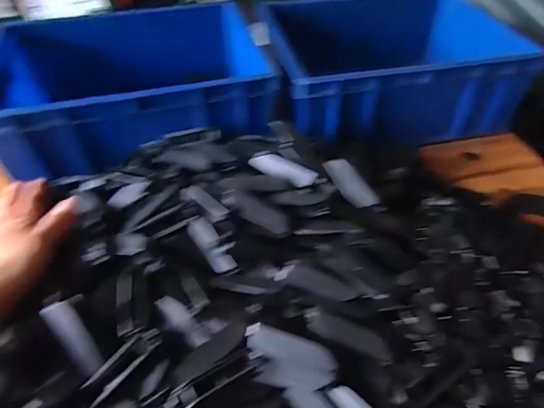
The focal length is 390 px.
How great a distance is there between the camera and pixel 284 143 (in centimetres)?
42.8

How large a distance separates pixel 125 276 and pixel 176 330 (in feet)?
0.225

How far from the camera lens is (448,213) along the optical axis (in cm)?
39.5

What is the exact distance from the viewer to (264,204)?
1.200 ft

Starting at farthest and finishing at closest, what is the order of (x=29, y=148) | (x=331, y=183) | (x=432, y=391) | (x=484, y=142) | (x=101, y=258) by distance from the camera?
(x=484, y=142), (x=29, y=148), (x=331, y=183), (x=101, y=258), (x=432, y=391)

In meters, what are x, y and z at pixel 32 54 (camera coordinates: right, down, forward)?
(-0.346, -0.218, 0.589)

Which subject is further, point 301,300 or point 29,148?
point 29,148

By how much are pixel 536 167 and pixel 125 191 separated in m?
0.531

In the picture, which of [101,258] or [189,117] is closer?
[101,258]

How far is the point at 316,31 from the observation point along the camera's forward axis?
813mm

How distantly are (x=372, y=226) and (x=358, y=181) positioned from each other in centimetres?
5.1

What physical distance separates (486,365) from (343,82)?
332 mm

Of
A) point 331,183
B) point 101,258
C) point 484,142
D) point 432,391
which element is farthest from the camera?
point 484,142

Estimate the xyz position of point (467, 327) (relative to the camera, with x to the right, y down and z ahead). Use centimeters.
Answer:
(16.1, 10.2, 31.6)

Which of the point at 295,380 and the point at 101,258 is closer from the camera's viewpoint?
the point at 295,380

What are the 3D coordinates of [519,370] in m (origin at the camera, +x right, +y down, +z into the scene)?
(0.197, 0.133, 0.305)

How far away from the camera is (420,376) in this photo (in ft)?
0.979

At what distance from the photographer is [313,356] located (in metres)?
0.303

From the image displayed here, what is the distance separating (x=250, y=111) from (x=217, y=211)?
0.168m

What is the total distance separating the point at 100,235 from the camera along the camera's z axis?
0.374 metres

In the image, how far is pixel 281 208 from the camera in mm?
367

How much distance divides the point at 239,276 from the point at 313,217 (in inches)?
3.39

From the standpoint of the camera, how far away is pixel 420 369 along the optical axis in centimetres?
30.2
